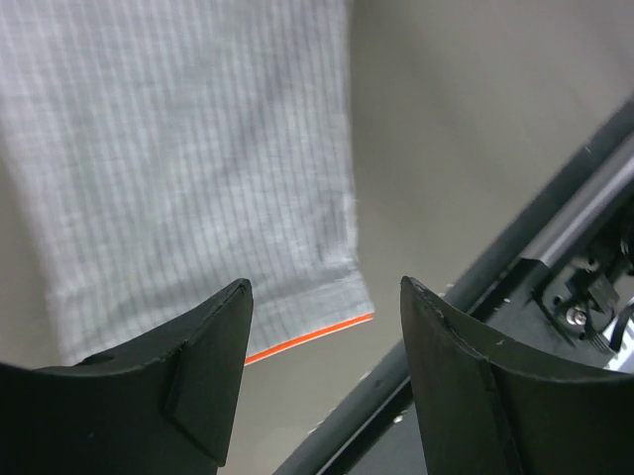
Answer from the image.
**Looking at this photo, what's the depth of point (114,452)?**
6.0 centimetres

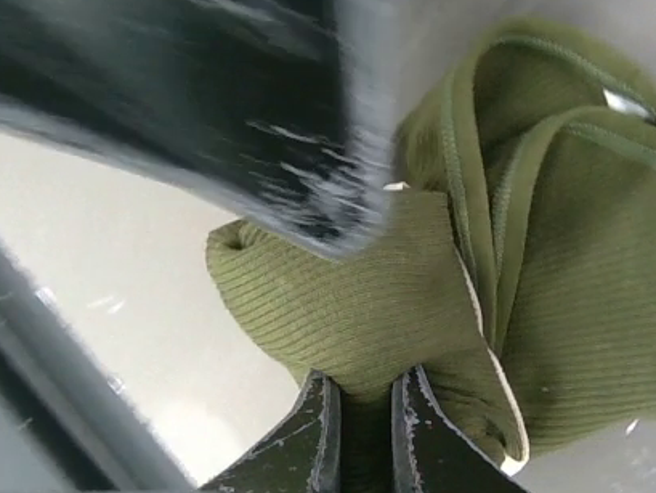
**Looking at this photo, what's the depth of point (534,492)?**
16.8 centimetres

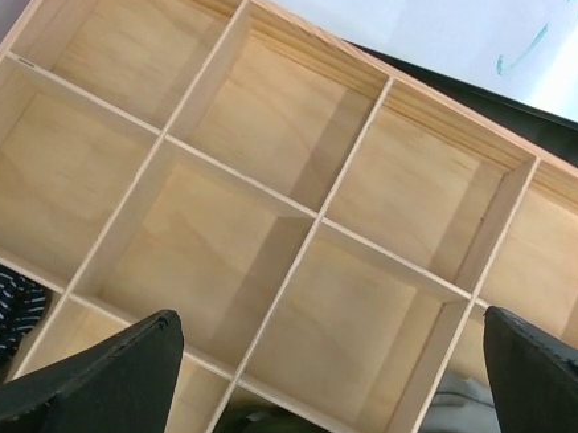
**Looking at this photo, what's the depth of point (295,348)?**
34.7 centimetres

